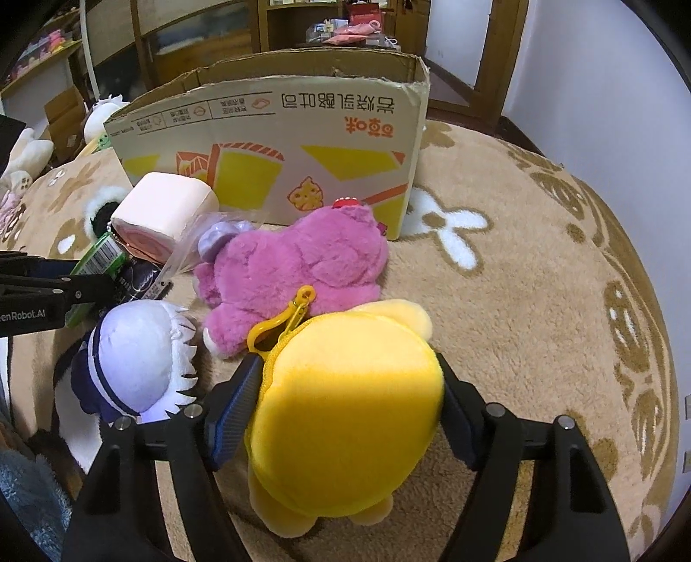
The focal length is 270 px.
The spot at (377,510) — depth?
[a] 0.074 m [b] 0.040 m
a
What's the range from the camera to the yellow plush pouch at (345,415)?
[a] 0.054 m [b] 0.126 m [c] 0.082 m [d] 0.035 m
c
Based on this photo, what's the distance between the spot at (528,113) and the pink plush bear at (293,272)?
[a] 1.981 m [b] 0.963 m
a
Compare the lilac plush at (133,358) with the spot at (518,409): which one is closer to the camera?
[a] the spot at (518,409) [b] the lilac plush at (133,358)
b
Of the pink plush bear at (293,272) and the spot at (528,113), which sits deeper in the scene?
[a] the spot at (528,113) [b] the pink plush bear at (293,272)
a
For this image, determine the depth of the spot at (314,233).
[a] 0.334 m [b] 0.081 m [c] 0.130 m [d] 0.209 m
c
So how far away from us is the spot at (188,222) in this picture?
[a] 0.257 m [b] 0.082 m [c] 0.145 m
c
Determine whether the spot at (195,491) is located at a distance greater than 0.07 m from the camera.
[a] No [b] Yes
a
